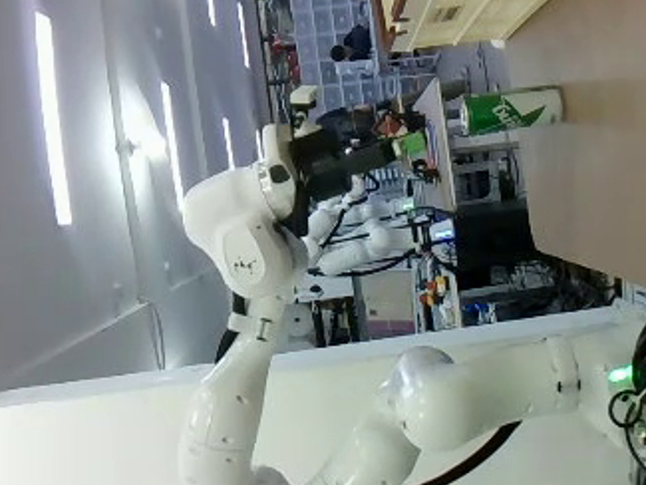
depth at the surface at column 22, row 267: 3.18 metres
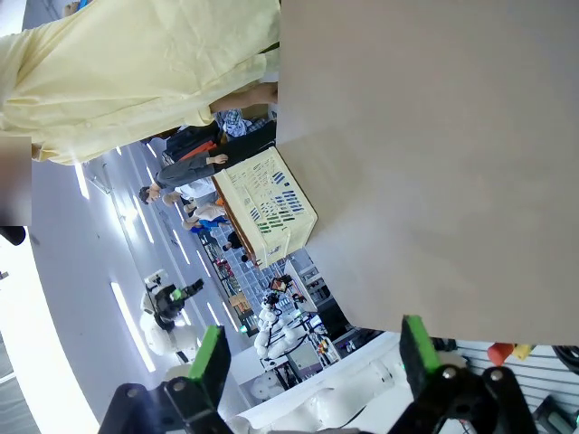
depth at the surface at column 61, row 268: 2.52 metres
